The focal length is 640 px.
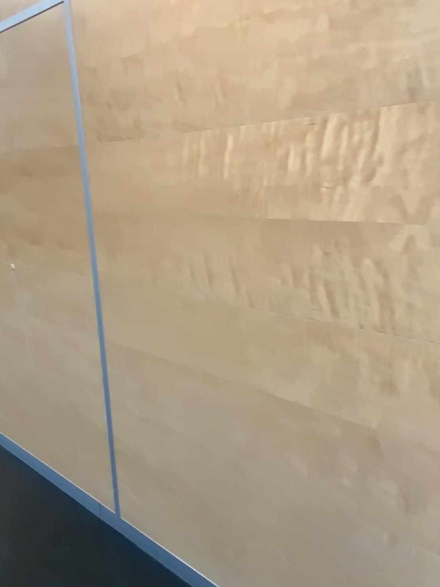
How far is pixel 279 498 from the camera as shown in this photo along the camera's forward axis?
182 centimetres

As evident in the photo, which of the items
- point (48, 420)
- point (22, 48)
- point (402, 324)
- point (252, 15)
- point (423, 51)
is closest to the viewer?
point (423, 51)

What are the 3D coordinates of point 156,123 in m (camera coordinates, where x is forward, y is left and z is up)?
(1.97, 0.19, 0.52)

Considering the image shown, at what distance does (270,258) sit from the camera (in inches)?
66.3

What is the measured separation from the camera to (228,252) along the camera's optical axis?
71.4 inches

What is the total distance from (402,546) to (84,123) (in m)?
1.71

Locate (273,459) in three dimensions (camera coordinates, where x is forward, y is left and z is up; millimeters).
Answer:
(1815, -154, -473)

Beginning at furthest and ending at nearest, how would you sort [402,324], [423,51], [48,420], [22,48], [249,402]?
1. [48,420]
2. [22,48]
3. [249,402]
4. [402,324]
5. [423,51]

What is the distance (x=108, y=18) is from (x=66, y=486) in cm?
204

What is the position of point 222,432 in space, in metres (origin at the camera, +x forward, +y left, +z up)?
(1.98, -0.01, -0.43)

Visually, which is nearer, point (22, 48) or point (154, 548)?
point (154, 548)

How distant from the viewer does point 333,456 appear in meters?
1.63

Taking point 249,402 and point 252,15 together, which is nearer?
point 252,15

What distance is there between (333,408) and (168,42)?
1.14 metres

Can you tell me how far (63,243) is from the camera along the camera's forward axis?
2.61 meters

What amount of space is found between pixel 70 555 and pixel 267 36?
201 centimetres

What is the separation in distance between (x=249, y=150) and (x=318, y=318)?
18.8 inches

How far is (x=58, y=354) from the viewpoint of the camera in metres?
2.83

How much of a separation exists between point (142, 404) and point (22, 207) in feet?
3.71

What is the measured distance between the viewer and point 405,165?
4.34ft

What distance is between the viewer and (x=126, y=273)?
2.26 m

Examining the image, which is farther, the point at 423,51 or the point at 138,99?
the point at 138,99

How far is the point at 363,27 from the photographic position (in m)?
1.34
